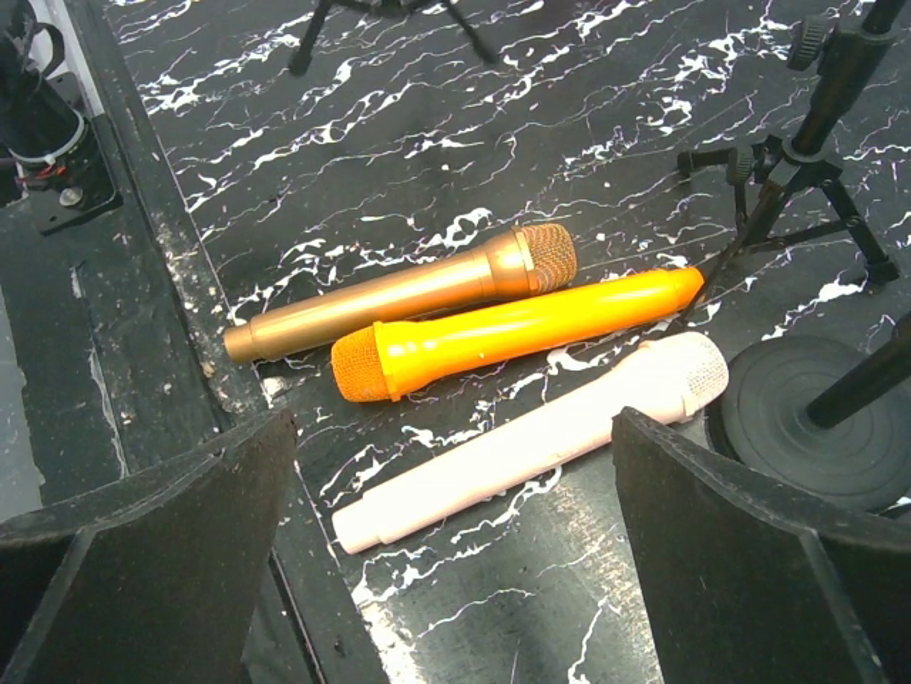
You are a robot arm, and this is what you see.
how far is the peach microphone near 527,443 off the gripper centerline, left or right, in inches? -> Right 1.6 inches.
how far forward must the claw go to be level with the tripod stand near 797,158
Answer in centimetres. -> 17.9 centimetres.
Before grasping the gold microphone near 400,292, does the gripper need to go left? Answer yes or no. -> Yes.
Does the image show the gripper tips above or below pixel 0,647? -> Above.
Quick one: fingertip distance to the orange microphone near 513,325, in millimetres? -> 194 millimetres.
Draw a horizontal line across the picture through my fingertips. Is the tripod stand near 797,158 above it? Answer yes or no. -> Yes.
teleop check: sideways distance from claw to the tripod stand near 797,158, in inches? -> Right 7.0 inches.
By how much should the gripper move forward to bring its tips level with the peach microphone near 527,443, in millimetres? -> 76 millimetres.
